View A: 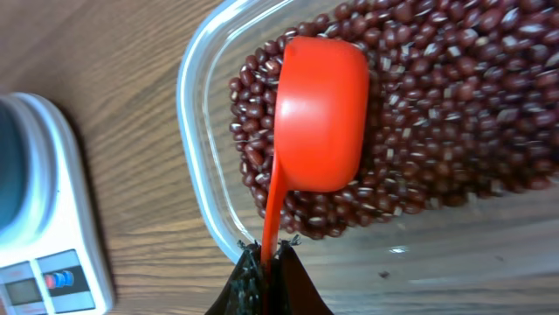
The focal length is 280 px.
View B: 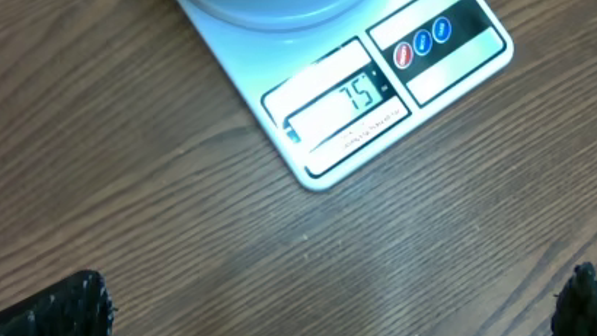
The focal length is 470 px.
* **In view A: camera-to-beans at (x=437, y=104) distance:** 11.1 cm.
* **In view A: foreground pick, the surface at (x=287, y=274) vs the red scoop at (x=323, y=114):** The surface at (x=287, y=274).
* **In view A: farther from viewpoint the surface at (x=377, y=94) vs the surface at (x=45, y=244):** The surface at (x=45, y=244).
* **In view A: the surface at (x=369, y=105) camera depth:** 11.9 cm.
